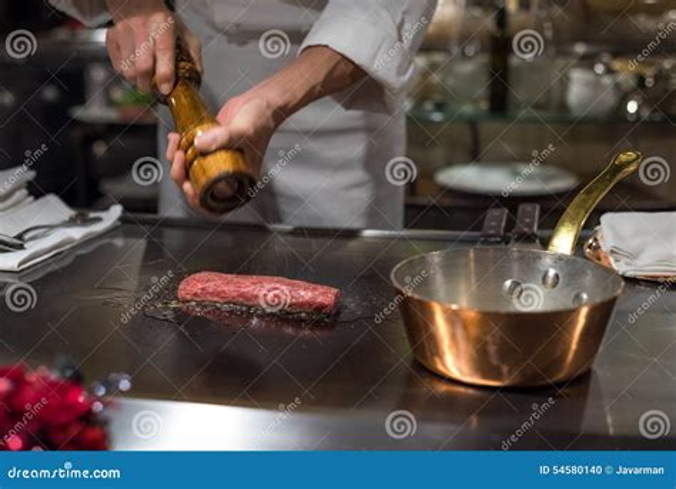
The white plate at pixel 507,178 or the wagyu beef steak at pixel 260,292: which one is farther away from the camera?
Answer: the white plate
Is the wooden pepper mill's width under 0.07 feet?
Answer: no
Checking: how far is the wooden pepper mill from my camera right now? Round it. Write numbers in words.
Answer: five feet
